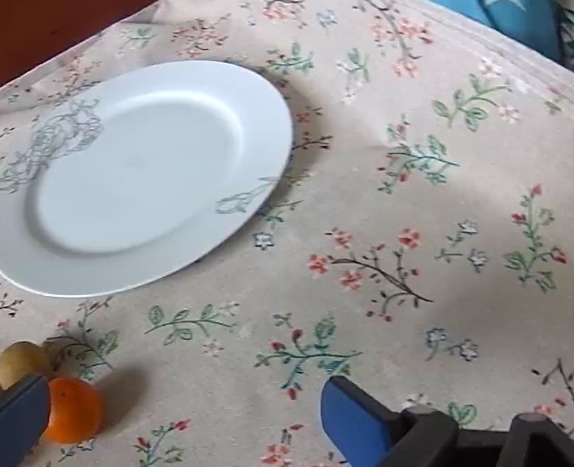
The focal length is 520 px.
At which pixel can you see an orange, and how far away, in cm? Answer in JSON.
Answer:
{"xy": [72, 409], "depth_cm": 19.3}

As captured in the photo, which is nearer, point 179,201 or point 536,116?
point 536,116

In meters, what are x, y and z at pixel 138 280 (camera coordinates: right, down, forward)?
(-0.071, 0.023, 0.241)

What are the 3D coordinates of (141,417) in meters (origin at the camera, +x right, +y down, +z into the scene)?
(-0.062, 0.081, 0.209)

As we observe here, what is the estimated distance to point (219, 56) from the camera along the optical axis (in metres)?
0.384

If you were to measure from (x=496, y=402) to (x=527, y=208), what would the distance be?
0.098 meters

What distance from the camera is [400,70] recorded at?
260 millimetres

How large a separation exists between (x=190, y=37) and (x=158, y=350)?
0.285 m

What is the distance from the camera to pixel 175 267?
24.3 cm

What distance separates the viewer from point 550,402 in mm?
183

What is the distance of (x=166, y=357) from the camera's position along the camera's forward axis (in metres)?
0.227

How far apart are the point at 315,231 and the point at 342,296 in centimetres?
4.1

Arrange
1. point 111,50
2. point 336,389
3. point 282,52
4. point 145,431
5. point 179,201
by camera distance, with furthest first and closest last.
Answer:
point 111,50 > point 282,52 > point 179,201 > point 145,431 > point 336,389

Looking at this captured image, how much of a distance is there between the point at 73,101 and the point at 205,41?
11.8 cm

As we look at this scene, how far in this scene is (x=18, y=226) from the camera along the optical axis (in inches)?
11.38

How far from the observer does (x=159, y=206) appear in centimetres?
28.7

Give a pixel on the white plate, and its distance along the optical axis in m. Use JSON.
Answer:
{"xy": [136, 177], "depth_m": 0.307}

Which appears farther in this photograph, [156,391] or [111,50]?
[111,50]

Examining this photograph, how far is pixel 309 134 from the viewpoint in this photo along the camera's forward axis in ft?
1.022
